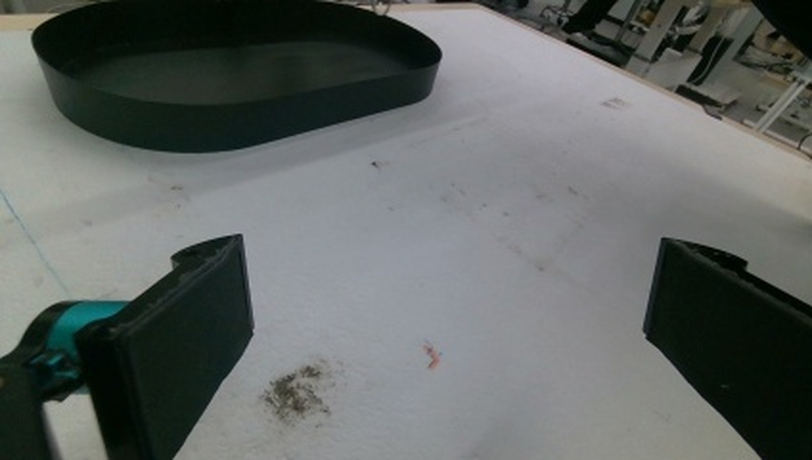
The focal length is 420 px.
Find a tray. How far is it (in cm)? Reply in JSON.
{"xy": [240, 115], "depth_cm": 23.6}
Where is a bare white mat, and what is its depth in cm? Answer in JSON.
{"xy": [537, 238], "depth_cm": 25.6}
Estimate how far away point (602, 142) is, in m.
0.42
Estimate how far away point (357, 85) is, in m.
0.29
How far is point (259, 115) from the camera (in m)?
0.24
